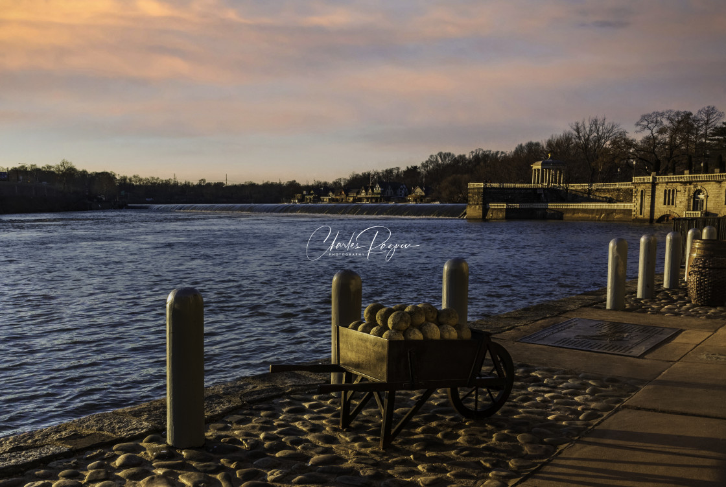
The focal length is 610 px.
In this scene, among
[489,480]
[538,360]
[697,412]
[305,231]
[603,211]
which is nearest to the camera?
[489,480]

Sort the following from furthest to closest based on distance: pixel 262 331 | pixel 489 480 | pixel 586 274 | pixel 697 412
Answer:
pixel 586 274
pixel 262 331
pixel 697 412
pixel 489 480

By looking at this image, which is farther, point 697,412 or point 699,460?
point 697,412

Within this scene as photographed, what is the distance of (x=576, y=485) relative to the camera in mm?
3629

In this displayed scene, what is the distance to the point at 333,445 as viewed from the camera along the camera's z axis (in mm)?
4375

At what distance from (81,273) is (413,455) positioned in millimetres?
19537

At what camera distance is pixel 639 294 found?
1130 cm

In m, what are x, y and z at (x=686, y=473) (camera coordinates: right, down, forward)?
(1.99, 1.41, 3.75)

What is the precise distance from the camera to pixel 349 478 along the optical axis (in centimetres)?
379

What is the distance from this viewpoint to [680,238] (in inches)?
472

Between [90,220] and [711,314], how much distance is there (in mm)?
73917

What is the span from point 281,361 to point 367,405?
4.07 m

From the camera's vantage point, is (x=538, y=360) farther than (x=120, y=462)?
Yes

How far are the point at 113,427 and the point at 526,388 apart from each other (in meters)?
3.60

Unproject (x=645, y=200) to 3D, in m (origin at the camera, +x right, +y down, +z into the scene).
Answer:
(33.25, -5.12, 72.00)

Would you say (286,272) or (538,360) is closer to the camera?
(538,360)

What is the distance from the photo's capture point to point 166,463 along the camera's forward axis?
157 inches

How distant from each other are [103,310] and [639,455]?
12423 mm

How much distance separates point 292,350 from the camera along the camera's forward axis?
389 inches

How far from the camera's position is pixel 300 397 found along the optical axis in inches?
218

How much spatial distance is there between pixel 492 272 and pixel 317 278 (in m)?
6.38

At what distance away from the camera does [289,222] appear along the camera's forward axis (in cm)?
6744

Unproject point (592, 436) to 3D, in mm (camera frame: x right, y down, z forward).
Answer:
(1677, 1405, 4461)
